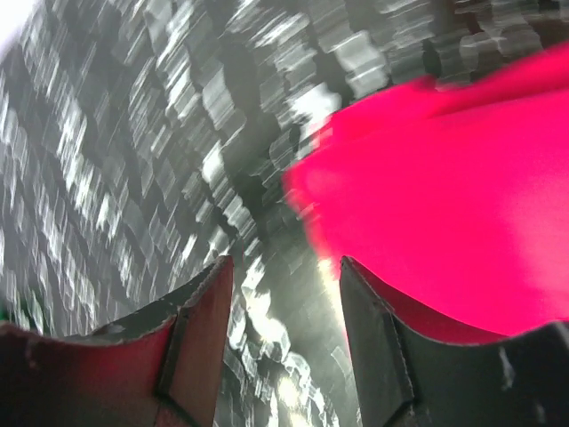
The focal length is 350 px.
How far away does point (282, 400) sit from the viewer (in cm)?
35.4

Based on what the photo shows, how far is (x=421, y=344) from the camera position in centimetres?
5.9

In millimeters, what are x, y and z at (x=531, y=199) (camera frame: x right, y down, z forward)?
(157, -11, 222)

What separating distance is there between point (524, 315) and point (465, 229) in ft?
0.221

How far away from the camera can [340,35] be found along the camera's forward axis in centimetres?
29.6

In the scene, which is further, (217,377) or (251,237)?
(251,237)

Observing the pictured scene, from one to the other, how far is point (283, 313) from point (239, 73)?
9.52 inches

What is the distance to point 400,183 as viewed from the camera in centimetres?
26.0

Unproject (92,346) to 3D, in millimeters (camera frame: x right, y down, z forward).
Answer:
(-25, 17, 44)

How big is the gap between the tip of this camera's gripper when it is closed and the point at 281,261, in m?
0.193

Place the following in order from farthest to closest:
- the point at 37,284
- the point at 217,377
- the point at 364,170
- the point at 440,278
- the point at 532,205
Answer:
1. the point at 37,284
2. the point at 364,170
3. the point at 440,278
4. the point at 532,205
5. the point at 217,377

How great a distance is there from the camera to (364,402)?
0.105 m

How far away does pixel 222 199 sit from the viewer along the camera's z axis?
14.41 inches

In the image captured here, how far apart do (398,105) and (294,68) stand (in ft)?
0.342

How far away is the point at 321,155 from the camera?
0.983 ft

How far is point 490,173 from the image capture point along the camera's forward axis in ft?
0.756

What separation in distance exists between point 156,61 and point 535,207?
1.284 ft

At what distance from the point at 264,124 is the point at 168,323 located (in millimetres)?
282

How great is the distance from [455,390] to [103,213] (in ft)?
1.587

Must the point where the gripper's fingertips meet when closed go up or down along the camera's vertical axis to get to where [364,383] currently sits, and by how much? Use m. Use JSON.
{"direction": "down", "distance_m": 0.031}

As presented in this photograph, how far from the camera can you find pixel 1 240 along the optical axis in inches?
22.87

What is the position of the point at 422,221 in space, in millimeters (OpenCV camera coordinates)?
(99, 3, 255)

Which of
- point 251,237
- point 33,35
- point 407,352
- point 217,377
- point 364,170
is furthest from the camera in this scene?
point 33,35

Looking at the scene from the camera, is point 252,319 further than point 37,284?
No

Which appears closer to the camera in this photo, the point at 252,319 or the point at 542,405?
the point at 542,405

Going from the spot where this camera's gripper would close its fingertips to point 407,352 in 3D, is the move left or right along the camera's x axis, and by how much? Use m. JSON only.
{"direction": "right", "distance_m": 0.024}

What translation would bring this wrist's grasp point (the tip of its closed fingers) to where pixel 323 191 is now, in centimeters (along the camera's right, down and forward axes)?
(3.2, -4.2, 15.3)
